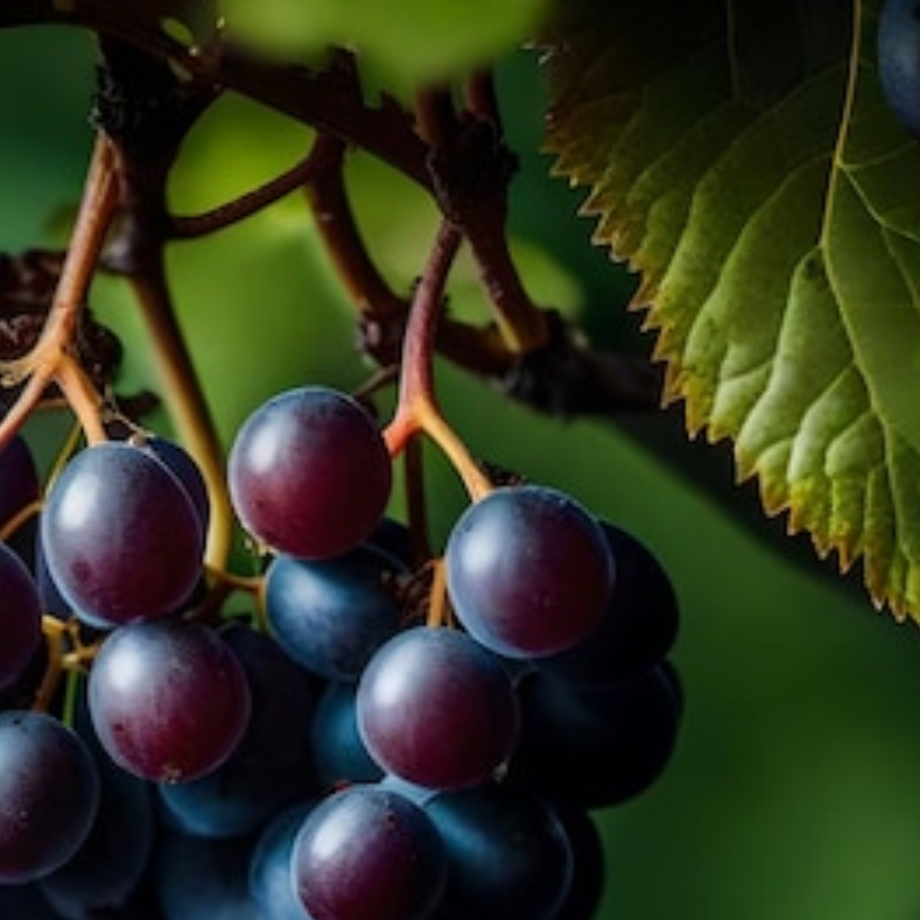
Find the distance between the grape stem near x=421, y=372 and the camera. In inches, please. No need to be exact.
14 inches

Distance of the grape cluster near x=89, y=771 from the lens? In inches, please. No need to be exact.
13 inches

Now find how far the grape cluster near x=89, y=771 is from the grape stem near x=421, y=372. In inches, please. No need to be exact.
2 inches

